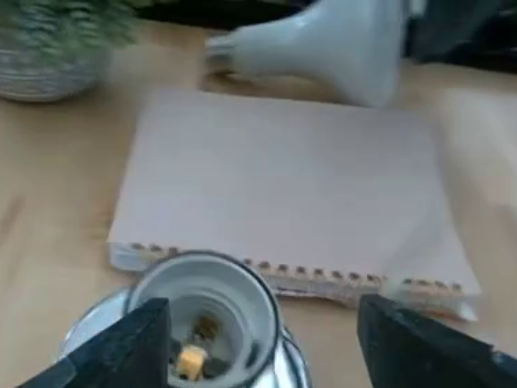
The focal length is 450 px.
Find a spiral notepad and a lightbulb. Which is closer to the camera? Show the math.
Spiral notepad: pixel (293, 186), depth ~ 24.5 cm
Lightbulb: pixel (314, 44), depth ~ 27.3 cm
Compare the depths: 24.5 < 27.3
Answer: spiral notepad
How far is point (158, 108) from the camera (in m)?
0.267
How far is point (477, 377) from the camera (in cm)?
6.5
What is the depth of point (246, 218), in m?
0.226
